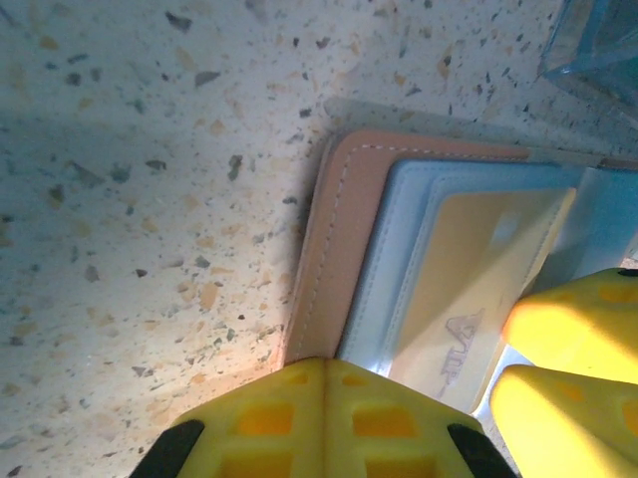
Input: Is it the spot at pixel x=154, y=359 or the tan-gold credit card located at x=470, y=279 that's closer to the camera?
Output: the spot at pixel x=154, y=359
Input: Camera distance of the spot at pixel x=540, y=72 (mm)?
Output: 93 millimetres
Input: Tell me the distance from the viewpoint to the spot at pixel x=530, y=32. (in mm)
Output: 86 millimetres
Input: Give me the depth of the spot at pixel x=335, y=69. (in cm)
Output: 6.6 centimetres
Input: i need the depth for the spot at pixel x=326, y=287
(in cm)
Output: 8.1 centimetres
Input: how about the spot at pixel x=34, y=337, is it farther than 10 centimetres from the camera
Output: nope
